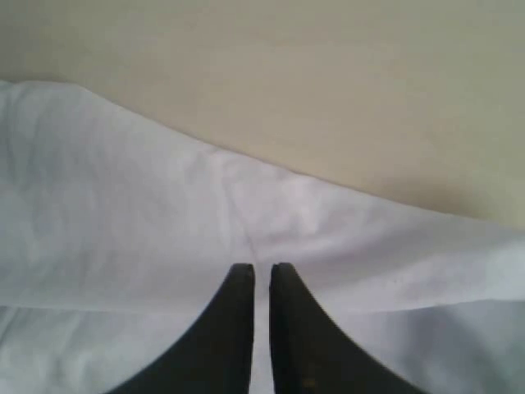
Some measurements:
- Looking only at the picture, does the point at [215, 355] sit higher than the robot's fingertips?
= no
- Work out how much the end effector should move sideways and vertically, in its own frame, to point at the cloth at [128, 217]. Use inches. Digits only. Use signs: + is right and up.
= (-3.1, -1.4)
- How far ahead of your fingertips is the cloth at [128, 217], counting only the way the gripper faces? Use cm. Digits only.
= 12.4
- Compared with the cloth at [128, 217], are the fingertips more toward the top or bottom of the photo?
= bottom
